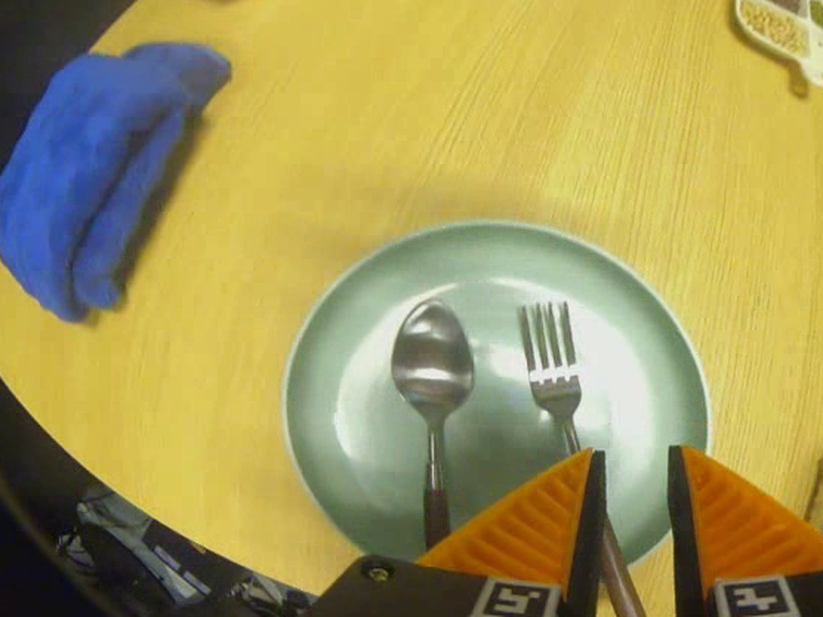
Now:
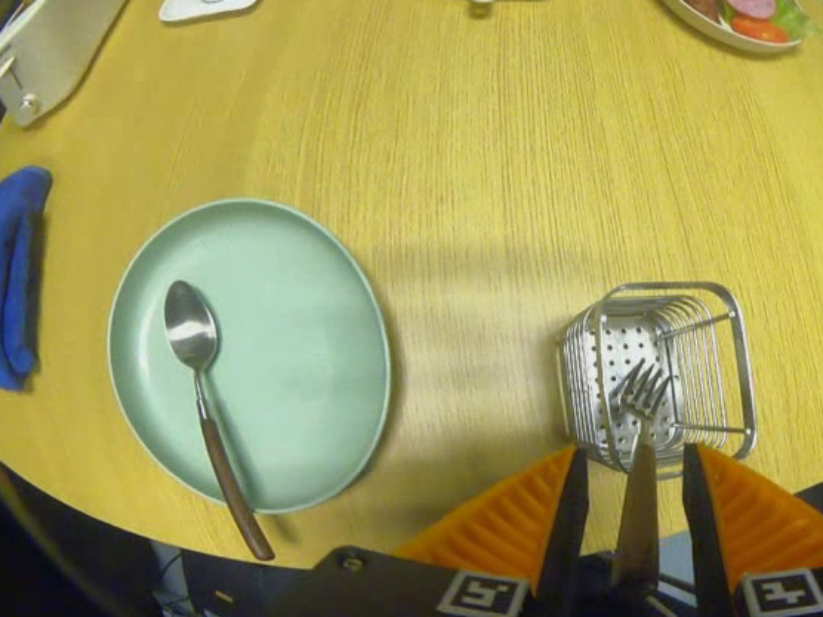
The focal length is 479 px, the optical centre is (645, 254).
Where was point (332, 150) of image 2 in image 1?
[651, 201]
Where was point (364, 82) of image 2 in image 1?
[692, 130]
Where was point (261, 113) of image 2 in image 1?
[562, 116]
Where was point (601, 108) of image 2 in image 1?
out of view
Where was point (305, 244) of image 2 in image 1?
[624, 318]
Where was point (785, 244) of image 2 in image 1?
out of view
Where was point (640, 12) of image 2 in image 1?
out of view
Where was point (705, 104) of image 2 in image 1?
out of view
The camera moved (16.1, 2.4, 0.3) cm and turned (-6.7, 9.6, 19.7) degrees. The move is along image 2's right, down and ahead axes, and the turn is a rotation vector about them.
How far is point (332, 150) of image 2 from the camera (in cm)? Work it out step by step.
In image 1: (651, 201)
Lens distortion: too large to triangulate
Depth by eye ≈ 27.9 cm
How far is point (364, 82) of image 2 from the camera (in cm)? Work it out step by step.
In image 1: (692, 130)
Lens distortion: too large to triangulate
Depth by eye ≈ 30.6 cm
